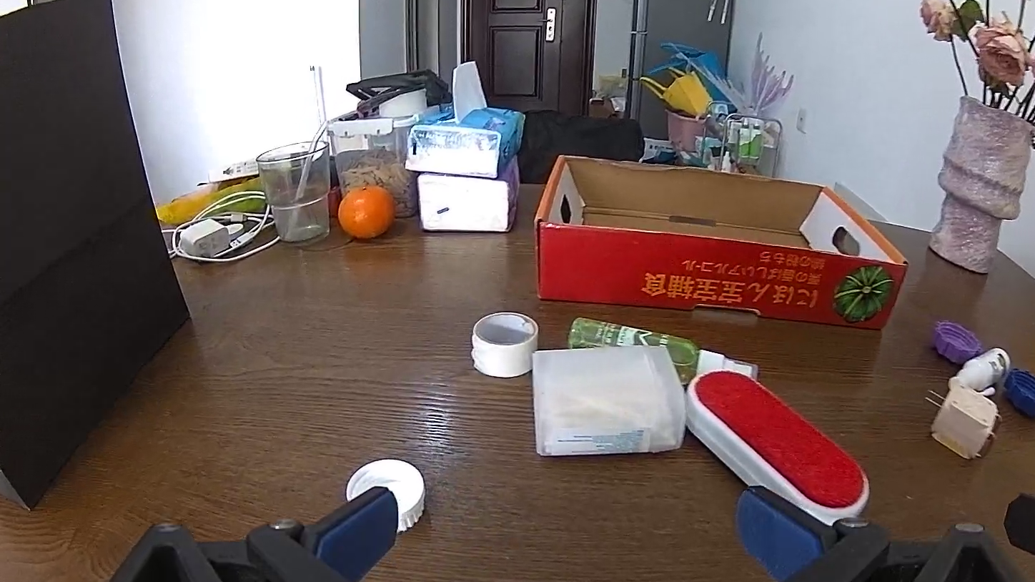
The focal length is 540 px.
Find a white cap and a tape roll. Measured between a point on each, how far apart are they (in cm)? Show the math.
White cap: pixel (411, 507), depth ≈ 25.1 cm
Tape roll: pixel (506, 339), depth ≈ 38.4 cm
Gap across the image ≈ 9.4 cm
Depth gap = 38.4 - 25.1 = 13.3 cm
Distance = √(gap across the image² + depth gap²) = √(9.4² + 13.3²) = 16.3 cm
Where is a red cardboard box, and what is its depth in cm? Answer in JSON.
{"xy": [621, 232], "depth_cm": 40.2}
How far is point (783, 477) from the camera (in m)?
0.26
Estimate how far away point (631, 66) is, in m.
2.81
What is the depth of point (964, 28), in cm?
41.0
